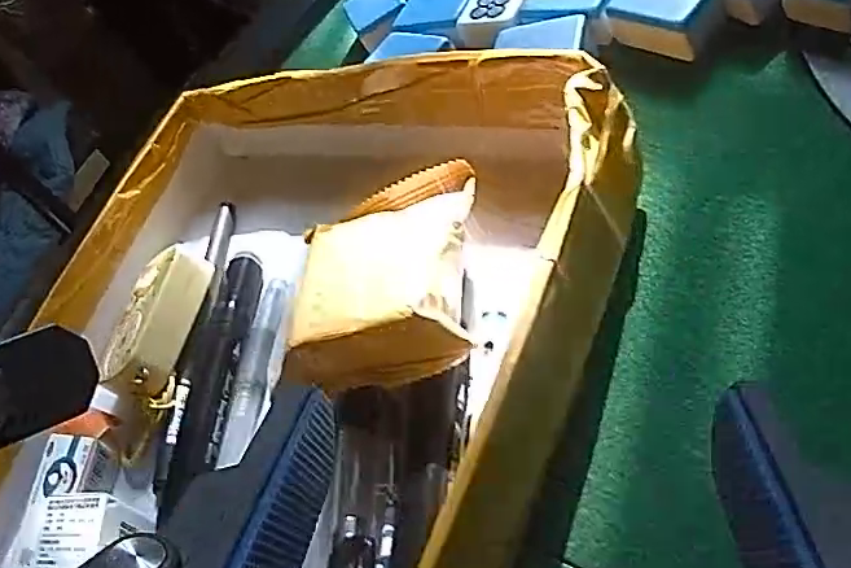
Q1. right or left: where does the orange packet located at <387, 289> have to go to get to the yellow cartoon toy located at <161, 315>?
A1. left

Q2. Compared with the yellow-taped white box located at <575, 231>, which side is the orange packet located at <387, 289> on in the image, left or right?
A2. left

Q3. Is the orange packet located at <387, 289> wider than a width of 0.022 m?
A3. yes

